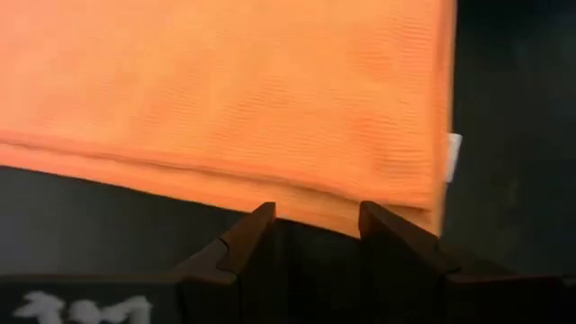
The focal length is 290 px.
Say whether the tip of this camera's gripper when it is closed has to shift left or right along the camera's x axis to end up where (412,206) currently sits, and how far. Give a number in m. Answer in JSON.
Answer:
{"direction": "right", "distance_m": 0.037}

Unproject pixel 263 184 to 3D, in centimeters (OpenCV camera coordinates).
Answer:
(-1.1, 0.9, 12.5)

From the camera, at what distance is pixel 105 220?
136 mm

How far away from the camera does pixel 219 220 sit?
0.413 ft

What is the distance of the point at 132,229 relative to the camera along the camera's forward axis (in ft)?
0.435

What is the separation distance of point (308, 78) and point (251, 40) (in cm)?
3.8

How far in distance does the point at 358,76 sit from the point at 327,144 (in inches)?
1.45

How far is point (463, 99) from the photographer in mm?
128

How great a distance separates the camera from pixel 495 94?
126 millimetres

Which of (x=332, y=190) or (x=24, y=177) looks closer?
(x=332, y=190)

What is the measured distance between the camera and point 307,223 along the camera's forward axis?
11.8 centimetres

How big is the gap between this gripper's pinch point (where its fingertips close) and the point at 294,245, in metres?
0.019

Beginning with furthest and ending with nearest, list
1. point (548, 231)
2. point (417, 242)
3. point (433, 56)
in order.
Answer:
point (433, 56)
point (548, 231)
point (417, 242)

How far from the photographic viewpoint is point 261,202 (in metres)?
0.122

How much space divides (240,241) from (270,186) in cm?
5.3

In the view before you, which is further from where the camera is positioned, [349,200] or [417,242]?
[349,200]

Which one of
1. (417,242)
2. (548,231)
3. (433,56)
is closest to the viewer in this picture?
(417,242)

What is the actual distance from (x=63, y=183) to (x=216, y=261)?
0.128 metres

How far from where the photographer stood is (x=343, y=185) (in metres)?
0.117

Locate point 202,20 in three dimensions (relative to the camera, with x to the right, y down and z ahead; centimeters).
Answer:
(-4.6, -7.7, 15.6)

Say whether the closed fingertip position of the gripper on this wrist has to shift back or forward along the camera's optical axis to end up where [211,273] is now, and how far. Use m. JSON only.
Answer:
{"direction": "back", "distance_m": 0.053}

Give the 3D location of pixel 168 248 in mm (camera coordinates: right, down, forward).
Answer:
(-53, 38, 128)

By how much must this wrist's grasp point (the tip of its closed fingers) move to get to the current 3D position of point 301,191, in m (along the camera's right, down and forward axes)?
(-0.005, -0.007, 0.013)

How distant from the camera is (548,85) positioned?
0.124m

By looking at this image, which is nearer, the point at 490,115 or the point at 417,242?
the point at 417,242

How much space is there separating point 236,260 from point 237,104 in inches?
3.54
